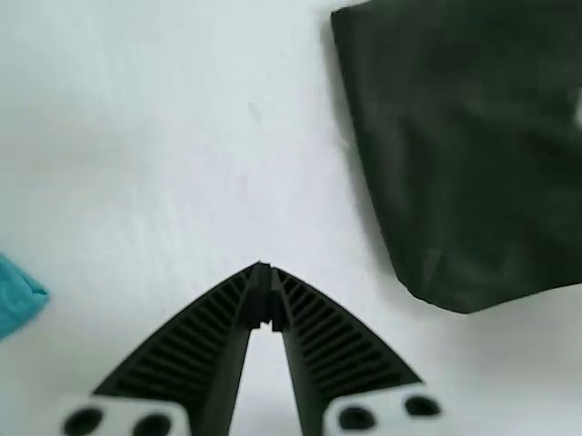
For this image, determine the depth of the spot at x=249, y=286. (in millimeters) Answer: 115
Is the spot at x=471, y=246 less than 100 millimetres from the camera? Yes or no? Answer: No.
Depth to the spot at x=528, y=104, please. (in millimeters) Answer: 203
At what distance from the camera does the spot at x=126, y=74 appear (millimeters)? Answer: 209
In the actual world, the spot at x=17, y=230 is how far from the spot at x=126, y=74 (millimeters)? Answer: 108
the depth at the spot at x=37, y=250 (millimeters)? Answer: 233
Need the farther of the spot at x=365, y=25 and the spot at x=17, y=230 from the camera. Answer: spot at x=17, y=230
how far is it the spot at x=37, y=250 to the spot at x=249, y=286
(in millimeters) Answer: 176
